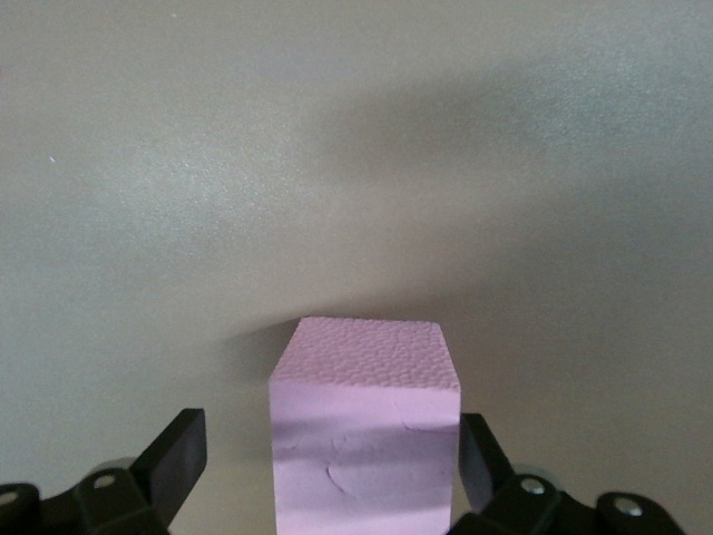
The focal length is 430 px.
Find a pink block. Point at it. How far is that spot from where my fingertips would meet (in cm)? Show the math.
Where the fingertips would meet: at (332, 435), depth ≈ 16.4 cm
Pink block: at (364, 390), depth ≈ 13.4 cm
Forward = object depth - fingertip depth = 13.4 - 16.4 = -3.0 cm
Right of the fingertips ≈ 1.2 cm
Down from the fingertips ≈ -2.6 cm
Distance = √(forward² + right² + down²) = √((-3.0)² + 1.2² + (-2.6)²) = 4.1 cm
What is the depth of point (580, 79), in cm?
16.4
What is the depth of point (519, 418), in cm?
20.1
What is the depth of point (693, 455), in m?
0.20
